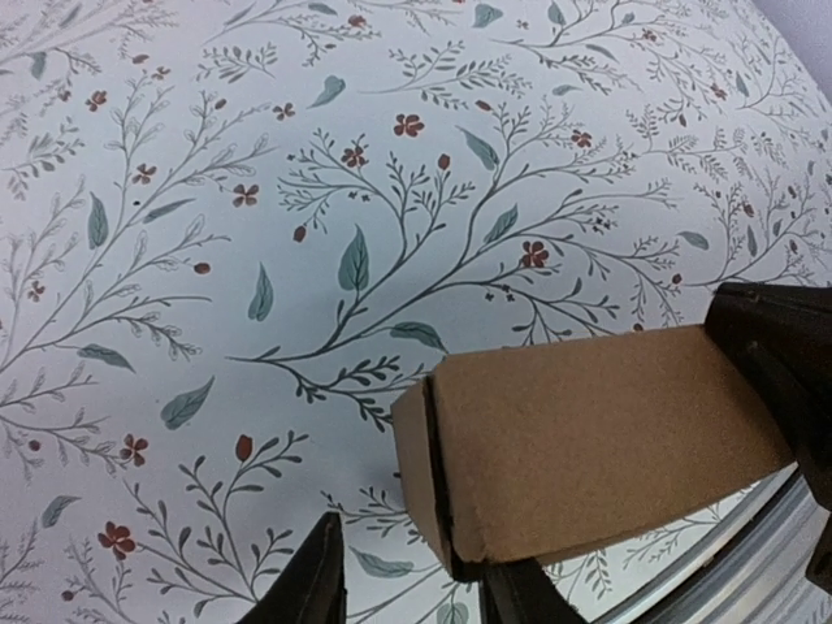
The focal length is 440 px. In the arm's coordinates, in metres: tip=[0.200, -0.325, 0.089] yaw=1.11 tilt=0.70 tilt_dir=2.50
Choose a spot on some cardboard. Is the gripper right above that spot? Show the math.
Cardboard: pixel (550, 454)
Spot straight below the gripper: (382, 481)
Offset right in the picture ≈ 0.027 m
Offset up in the picture ≈ 0.019 m
Picture right, in the arm's axes = (cos(yaw), sin(yaw)) = (cos(1.11), sin(1.11)) = (0.445, 0.896)
Picture up, in the arm's axes = (-sin(yaw), cos(yaw)) = (-0.896, 0.445)
Move = offset right × picture right + offset up × picture up = 0.027 × (0.445, 0.896) + 0.019 × (-0.896, 0.445) = (-0.005, 0.033) m
Goal = tip + move = (0.200, -0.325) + (-0.005, 0.033) = (0.195, -0.292) m
Distance to move = √((-0.005)² + 0.033²) = 0.033 m
Lined up (within 0.02 m)? 0.033 ≥ 0.02, so no
